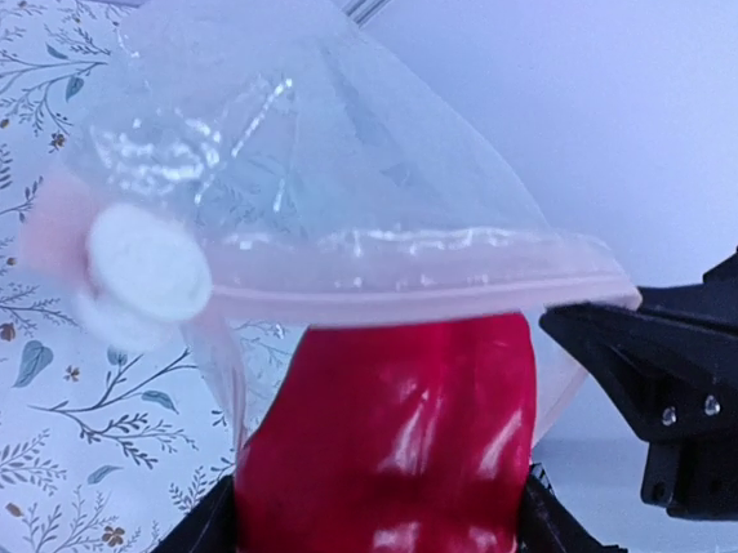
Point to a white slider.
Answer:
(147,263)

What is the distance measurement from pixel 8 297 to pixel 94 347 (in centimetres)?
6.6

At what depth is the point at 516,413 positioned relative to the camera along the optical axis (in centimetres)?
8.0

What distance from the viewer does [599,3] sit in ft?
1.36

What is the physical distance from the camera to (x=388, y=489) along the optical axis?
7.0 cm

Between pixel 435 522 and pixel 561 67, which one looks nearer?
pixel 435 522

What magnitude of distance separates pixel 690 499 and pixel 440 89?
55.5cm

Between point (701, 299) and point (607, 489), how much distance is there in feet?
1.95

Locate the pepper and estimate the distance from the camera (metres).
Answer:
(386, 463), 0.072 metres

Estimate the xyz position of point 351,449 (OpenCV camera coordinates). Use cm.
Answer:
(-0.3, 3.0, 7.3)

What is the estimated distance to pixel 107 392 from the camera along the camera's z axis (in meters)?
0.24

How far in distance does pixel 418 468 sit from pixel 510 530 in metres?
0.03

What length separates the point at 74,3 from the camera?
1.015 feet

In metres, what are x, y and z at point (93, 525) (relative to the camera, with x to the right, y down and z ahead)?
(-0.162, 0.145, 0.194)

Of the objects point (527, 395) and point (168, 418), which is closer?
point (527, 395)

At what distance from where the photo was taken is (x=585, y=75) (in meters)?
0.45

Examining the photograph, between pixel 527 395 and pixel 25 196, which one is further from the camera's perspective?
pixel 25 196

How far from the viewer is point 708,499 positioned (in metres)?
0.11

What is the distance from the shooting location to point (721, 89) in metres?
0.36
